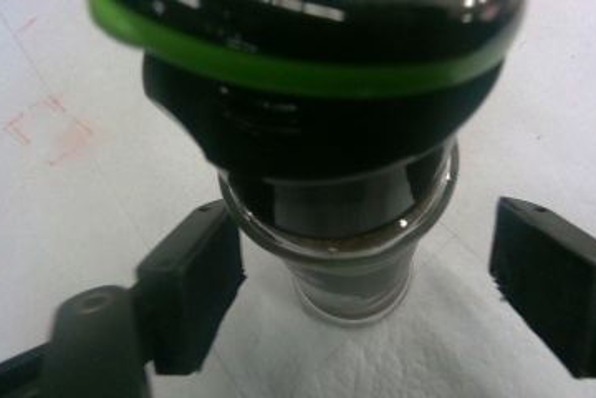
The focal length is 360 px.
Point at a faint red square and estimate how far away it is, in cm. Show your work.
Pixel: (48, 128)
Endpoints: (34, 148), (66, 110)
Apparent span = sqrt((66 - 34)^2 + (148 - 110)^2) = 50 px
True span: about 2.4 cm
Depth = focal length * true span / apparent span = 360 * 2.4 / 50 = 17.3 cm
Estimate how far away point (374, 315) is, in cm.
12.3
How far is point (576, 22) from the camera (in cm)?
18.4
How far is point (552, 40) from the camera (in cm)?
18.0
